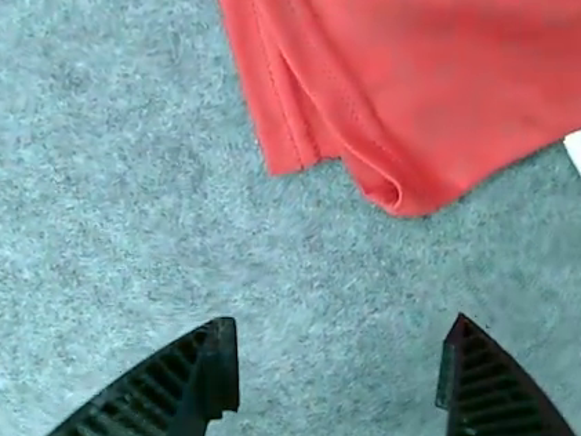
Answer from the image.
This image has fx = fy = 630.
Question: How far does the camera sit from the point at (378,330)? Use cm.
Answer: The camera is 23.9 centimeters from the point at (378,330).

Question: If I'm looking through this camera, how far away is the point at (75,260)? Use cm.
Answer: I'd say 22.5 centimeters.

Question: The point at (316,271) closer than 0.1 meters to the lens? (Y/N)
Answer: N

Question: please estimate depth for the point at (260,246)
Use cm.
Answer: Approximately 22.8 centimeters.

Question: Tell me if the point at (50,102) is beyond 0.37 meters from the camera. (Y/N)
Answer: N

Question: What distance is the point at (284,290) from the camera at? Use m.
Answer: Maybe 0.233 meters.

